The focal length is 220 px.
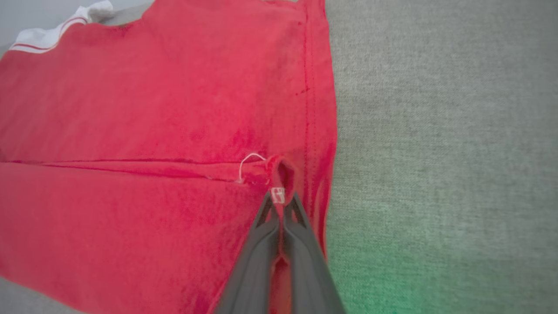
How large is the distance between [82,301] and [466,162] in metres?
0.224

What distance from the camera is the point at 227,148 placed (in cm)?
12.6

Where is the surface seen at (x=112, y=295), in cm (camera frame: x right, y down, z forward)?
(-9.1, 7.6, 11.3)

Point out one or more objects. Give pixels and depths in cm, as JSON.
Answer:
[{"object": "garment", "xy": [152, 108], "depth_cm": 15.2}]

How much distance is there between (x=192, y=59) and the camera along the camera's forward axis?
153 mm

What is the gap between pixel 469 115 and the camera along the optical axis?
4.44 inches

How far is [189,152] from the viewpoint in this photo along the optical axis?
132 millimetres

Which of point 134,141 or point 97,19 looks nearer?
point 134,141

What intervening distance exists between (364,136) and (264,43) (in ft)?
0.296

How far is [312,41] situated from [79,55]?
225 mm

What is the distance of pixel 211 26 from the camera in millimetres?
157

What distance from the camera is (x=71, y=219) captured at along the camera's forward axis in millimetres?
135

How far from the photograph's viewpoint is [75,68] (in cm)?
19.1

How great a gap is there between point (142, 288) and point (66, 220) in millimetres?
77

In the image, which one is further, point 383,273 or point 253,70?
point 253,70

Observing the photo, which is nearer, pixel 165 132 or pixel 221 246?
pixel 221 246

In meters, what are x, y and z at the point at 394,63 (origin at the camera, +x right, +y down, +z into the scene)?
(0.073, -0.059, 0.133)

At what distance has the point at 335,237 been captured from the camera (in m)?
0.105
